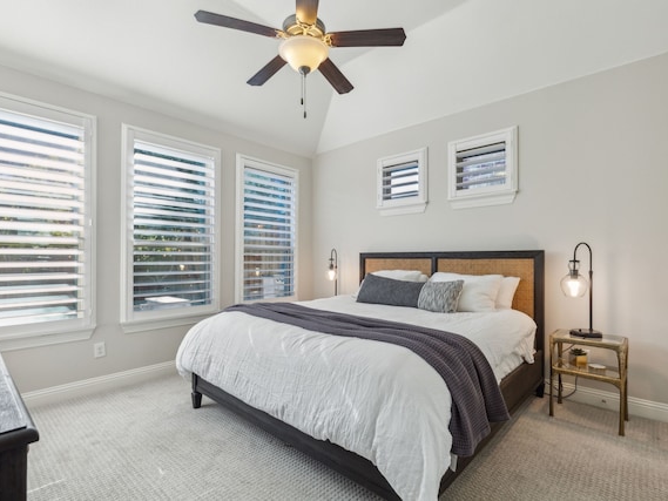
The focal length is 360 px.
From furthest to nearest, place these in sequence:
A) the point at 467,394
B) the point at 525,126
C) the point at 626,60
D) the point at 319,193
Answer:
the point at 319,193 > the point at 525,126 > the point at 626,60 > the point at 467,394

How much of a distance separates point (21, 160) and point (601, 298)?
191 inches

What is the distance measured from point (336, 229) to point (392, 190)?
1.03 m

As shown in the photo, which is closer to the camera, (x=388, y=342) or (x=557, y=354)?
(x=388, y=342)

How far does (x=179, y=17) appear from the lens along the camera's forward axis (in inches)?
121

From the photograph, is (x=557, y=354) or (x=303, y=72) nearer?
(x=303, y=72)

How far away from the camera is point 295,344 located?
2.07m

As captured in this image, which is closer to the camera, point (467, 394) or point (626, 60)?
point (467, 394)

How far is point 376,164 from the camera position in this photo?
4530 mm

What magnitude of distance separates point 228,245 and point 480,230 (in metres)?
2.84

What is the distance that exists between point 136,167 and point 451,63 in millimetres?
3232

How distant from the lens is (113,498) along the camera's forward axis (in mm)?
1885

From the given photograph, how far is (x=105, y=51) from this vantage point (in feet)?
10.1

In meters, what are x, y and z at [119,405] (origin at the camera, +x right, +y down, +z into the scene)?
(-1.77, 1.28, 3.04)

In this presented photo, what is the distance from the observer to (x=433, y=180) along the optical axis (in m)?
3.97

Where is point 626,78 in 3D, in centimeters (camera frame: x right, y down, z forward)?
(236, -139, 277)

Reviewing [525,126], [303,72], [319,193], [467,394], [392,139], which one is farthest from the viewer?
[319,193]

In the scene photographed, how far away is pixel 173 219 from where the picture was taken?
3814 mm

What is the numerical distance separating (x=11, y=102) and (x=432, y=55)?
11.9 feet

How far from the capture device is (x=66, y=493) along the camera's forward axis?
6.33 feet

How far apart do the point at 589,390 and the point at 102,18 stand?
16.3 feet

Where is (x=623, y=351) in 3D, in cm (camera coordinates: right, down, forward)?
(203, 71, 241)

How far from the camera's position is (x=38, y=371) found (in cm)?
306
